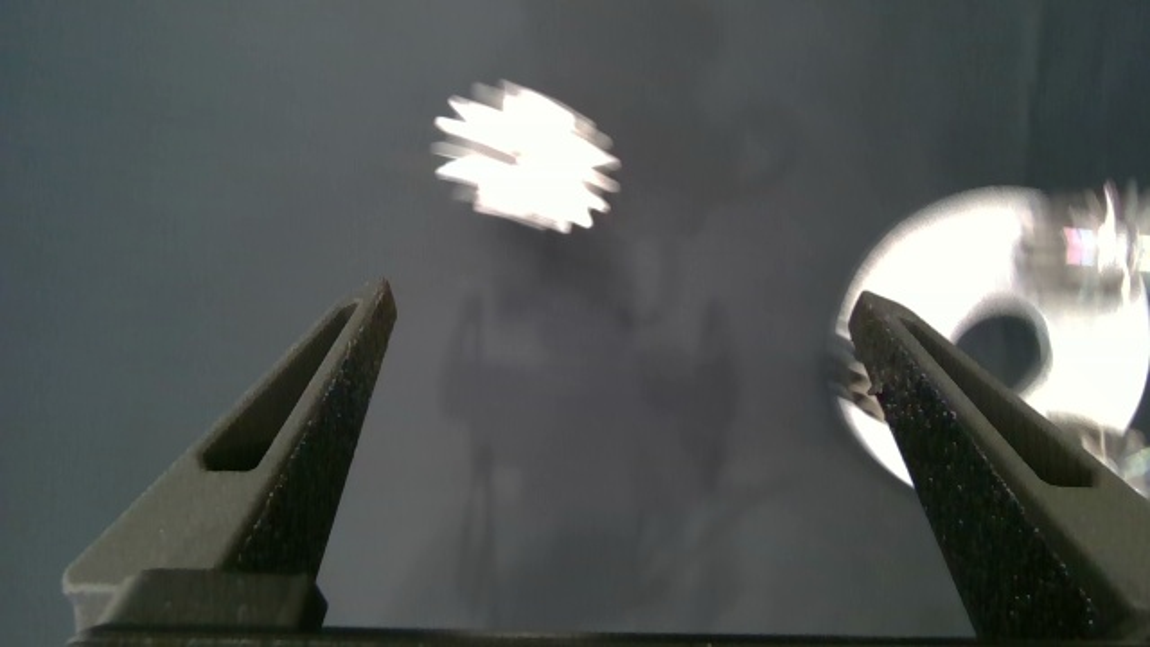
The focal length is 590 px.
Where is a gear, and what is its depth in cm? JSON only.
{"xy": [527, 157], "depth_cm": 23.5}
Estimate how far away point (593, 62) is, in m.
0.26
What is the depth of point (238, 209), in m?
0.26
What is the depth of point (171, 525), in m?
0.07
